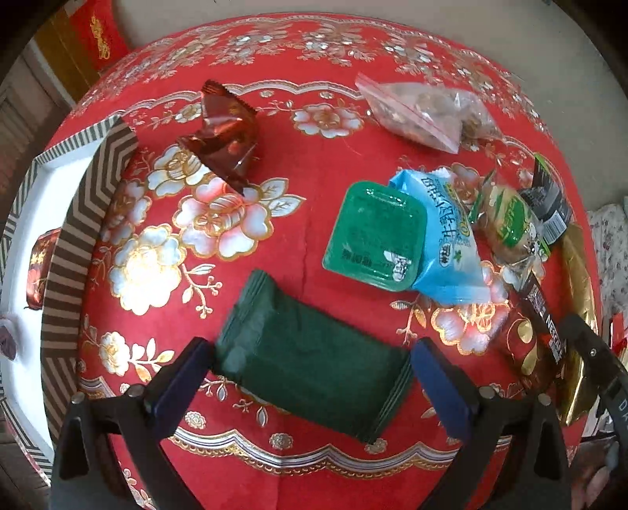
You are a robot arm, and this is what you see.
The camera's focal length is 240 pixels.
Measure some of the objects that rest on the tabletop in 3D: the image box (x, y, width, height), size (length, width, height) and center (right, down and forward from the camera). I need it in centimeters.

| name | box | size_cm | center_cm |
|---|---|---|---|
| blue snack packet | [389, 169, 102, 137] | [8.5, 4.9, 2.6] | [6.8, -1.5, 11.7] |

